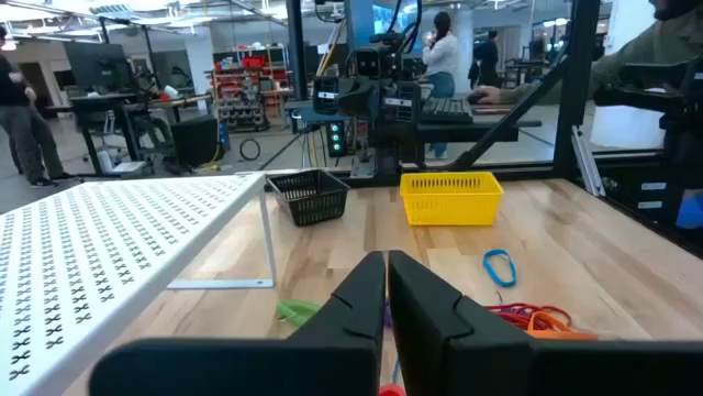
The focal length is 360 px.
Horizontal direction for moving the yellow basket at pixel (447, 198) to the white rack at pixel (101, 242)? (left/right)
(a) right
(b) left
b
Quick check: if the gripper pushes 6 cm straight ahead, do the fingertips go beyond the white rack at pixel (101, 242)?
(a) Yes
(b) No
b
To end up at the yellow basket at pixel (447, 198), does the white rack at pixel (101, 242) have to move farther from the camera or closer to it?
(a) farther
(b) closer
a
